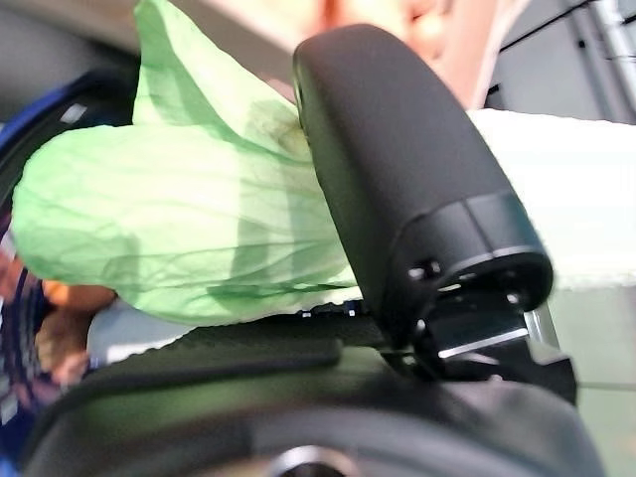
How far back is pixel (141, 247) relative to pixel (458, 178), as seen by the camera? 4.2 centimetres
Let me check the distance from pixel (158, 148) to pixel (70, 225). 3.6 centimetres
Range to pixel (70, 225)? 9.5 centimetres
